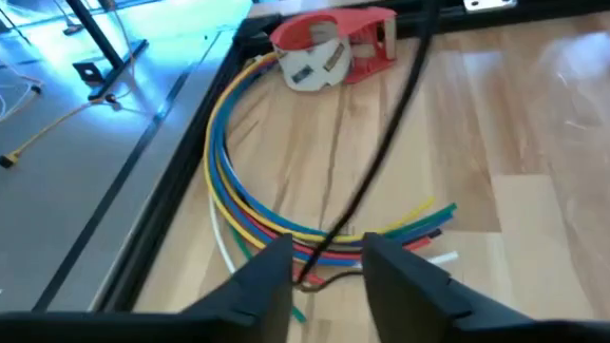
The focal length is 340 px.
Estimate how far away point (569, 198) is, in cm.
24.1
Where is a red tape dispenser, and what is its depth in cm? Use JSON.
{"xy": [334, 44], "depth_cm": 35.8}
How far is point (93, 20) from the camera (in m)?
2.33
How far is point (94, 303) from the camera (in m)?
0.27
